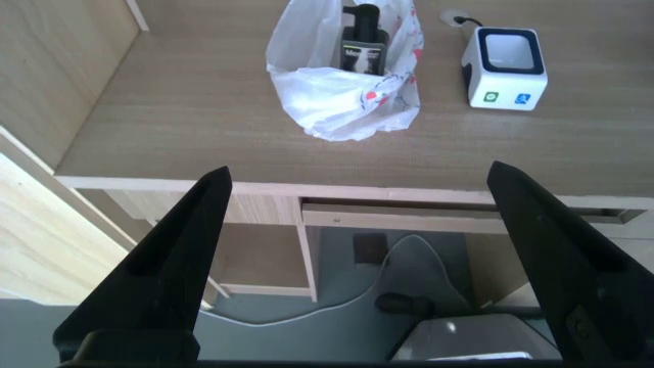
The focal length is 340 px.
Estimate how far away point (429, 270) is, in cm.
110.5
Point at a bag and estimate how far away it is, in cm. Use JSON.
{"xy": [343, 103], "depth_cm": 43.2}
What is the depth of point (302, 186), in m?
0.436
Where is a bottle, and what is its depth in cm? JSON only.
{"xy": [364, 40], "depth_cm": 43.6}
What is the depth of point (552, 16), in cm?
66.2
